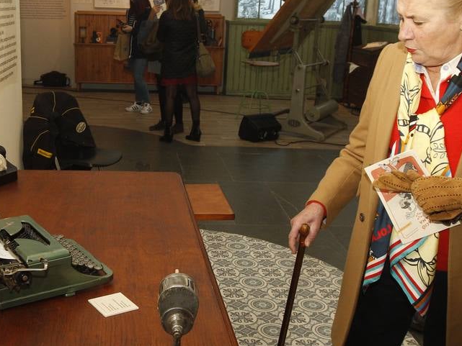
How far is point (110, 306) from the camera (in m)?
1.499
